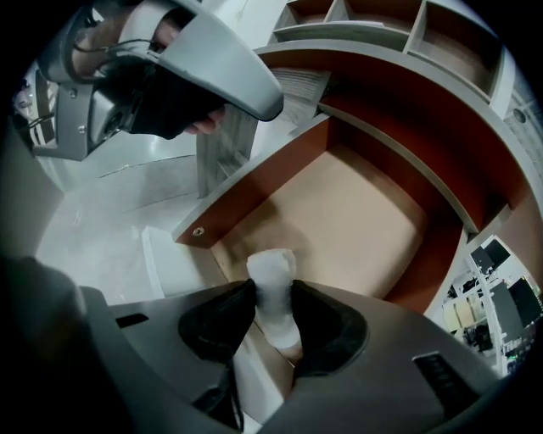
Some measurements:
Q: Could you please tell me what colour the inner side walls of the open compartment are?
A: The inner side walls are reddish-brown.
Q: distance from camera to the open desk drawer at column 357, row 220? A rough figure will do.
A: I'd say 13 centimetres.
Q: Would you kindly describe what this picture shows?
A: A wide-angle view shows a gripper with black fingertips holding a white object by an open, empty drawer-like compartment, with another grey device and part of a hand at the upper left.
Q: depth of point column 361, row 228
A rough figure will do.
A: Roughly 12 centimetres.
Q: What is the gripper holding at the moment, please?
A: A white, elongated object
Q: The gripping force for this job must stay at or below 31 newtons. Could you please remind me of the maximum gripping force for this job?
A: The maximum gripping force is 31 newtons.
